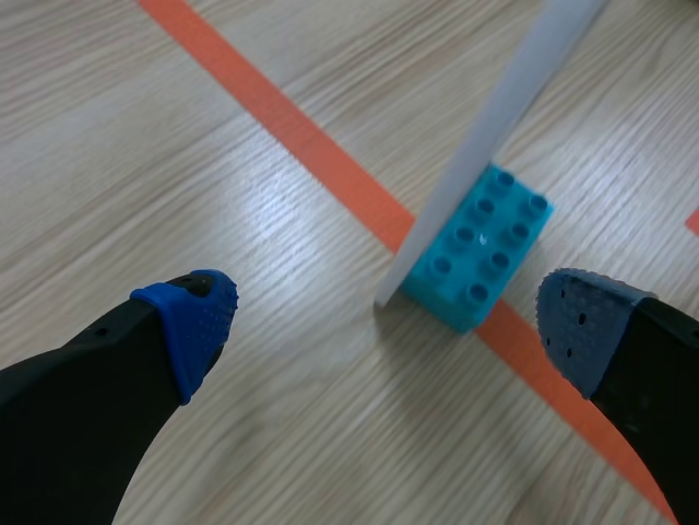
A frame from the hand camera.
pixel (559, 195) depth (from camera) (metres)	0.20
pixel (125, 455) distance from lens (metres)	0.08
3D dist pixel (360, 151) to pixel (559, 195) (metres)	0.10
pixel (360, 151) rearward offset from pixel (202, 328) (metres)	0.10
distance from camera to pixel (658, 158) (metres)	0.22
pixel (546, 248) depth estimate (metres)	0.19
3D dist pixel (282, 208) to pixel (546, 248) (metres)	0.12
